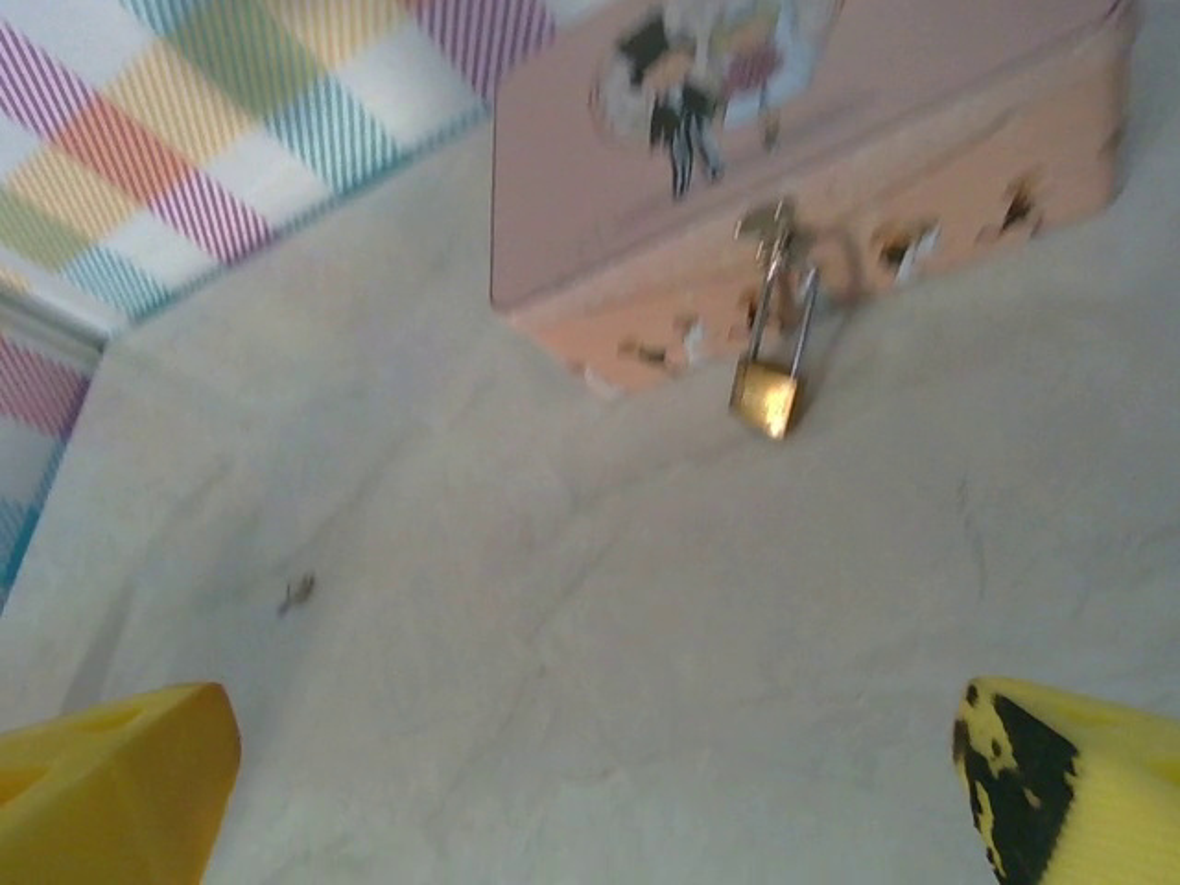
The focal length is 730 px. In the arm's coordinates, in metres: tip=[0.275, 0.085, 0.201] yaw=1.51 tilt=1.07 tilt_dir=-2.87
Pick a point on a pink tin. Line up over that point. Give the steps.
Pink tin: pixel (932, 133)
Spot straight below the gripper: (894, 802)
Error right in the picture ~ 0.069 m
Error up in the picture ~ 0.193 m
Picture right, in the arm's axes = (cos(yaw), sin(yaw)) = (cos(1.51), sin(1.51)) = (0.061, 0.998)
Picture up, in the arm's axes = (-sin(yaw), cos(yaw)) = (-0.998, 0.061)
Move = error right * picture right + error up * picture up = 0.069 * (0.061, 0.998) + 0.193 * (-0.998, 0.061) = (-0.188, 0.081) m
New position = tip + move = (0.275, 0.085) + (-0.188, 0.081) = (0.087, 0.166) m
Length of the move = sqrt((-0.188)**2 + 0.081**2) = 0.205 m
Lined up before the move (within 0.02 m)? 0.205 >= 0.02, so no
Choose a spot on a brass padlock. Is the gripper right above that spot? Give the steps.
Brass padlock: pixel (764, 397)
Spot straight below the gripper: (894, 802)
Error right in the picture ~ -0.016 m
Error up in the picture ~ 0.151 m
Picture right, in the arm's axes = (cos(yaw), sin(yaw)) = (cos(1.51), sin(1.51)) = (0.061, 0.998)
Picture up, in the arm's axes = (-sin(yaw), cos(yaw)) = (-0.998, 0.061)
Move = error right * picture right + error up * picture up = -0.016 * (0.061, 0.998) + 0.151 * (-0.998, 0.061) = (-0.152, -0.007) m
New position = tip + move = (0.275, 0.085) + (-0.152, -0.007) = (0.123, 0.078) m
Length of the move = sqrt((-0.152)**2 + (-0.007)**2) = 0.152 m
Lined up (within 0.02 m)? 0.152 >= 0.02, so no
